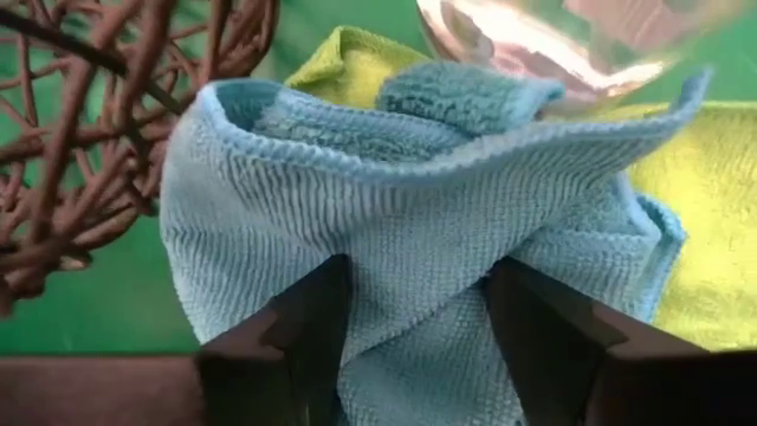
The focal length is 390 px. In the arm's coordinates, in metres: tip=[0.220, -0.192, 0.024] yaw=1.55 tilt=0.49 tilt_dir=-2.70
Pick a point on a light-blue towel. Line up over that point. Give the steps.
Light-blue towel: at (402, 225)
Where the gripper would land: (414, 280)
Offset right in the picture ≈ 0.001 m
Offset up in the picture ≈ 0.015 m
Picture right, in the arm's axes = (cos(yaw), sin(yaw)) = (cos(1.55), sin(1.55)) = (0.021, 1.000)
Picture up, in the arm's axes = (-sin(yaw), cos(yaw)) = (-1.000, 0.021)
Move = offset right * picture right + offset up * picture up = 0.001 * (0.021, 1.000) + 0.015 * (-1.000, 0.021) = (-0.015, 0.001) m
Goal = tip + move = (0.220, -0.192) + (-0.015, 0.001) = (0.205, -0.191) m
Length of the move = sqrt((-0.015)^2 + 0.001^2) = 0.015 m
Lined up to begin with (within 0.02 m)? 0.015 < 0.02, so yes
